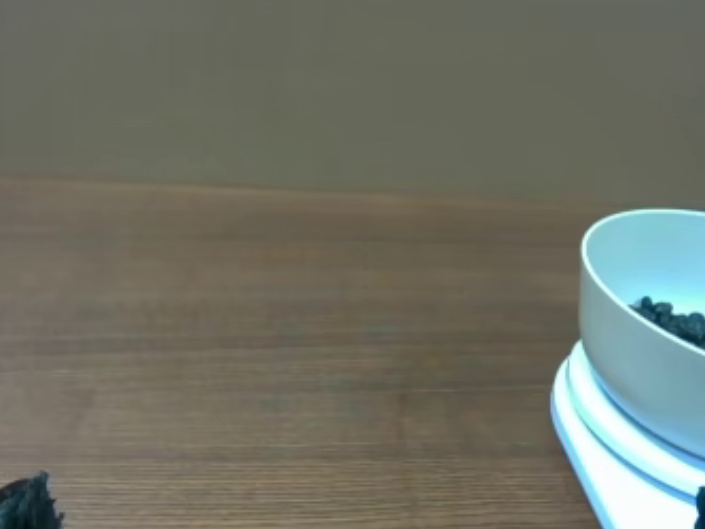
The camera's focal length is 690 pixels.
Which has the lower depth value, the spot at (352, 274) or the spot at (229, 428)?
spot at (229, 428)
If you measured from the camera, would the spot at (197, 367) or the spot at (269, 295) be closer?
spot at (197, 367)
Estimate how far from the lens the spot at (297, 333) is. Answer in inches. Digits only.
16.7
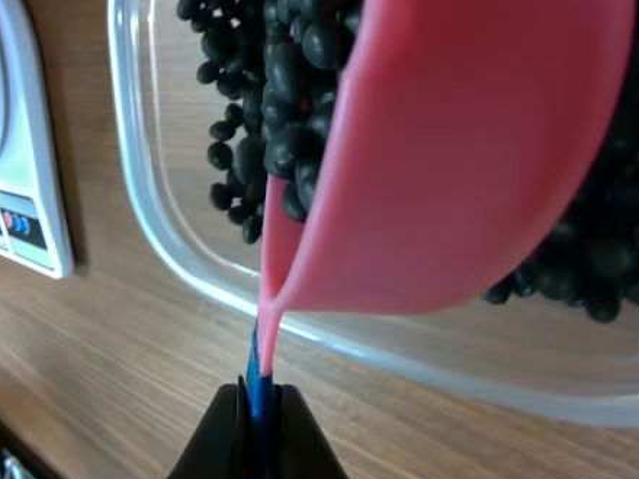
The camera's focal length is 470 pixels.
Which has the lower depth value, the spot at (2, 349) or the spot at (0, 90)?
spot at (0, 90)
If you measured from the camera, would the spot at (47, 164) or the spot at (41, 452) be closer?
spot at (47, 164)
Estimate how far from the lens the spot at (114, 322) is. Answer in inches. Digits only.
12.5
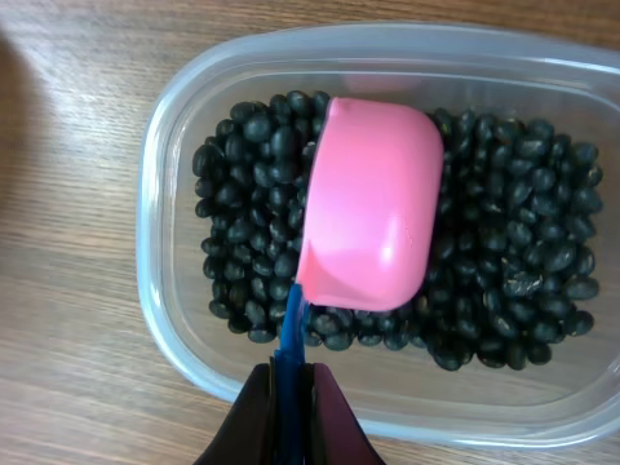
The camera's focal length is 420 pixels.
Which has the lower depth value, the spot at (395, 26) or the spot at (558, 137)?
spot at (395, 26)
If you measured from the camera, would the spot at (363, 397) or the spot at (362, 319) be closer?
spot at (362, 319)
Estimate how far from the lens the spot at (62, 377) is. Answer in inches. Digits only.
9.1
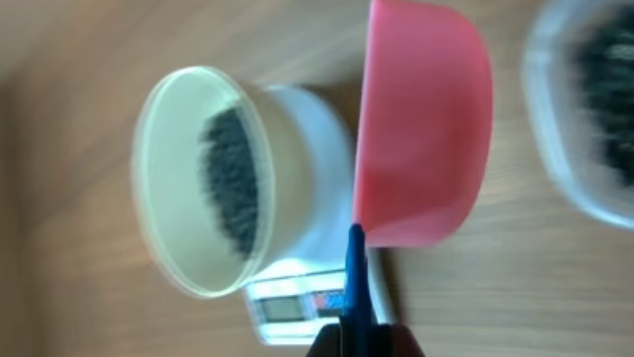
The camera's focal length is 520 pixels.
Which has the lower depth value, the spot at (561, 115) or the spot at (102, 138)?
spot at (561, 115)
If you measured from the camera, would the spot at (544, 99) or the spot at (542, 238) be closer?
spot at (544, 99)
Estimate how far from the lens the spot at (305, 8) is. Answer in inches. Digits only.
17.1
